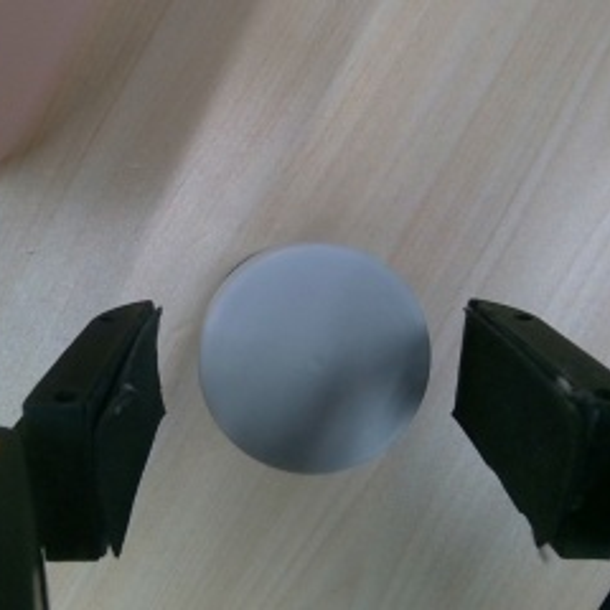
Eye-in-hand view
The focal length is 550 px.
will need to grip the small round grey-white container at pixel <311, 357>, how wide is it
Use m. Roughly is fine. 0.04 m.
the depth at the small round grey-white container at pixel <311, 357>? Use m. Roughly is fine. 0.09 m.
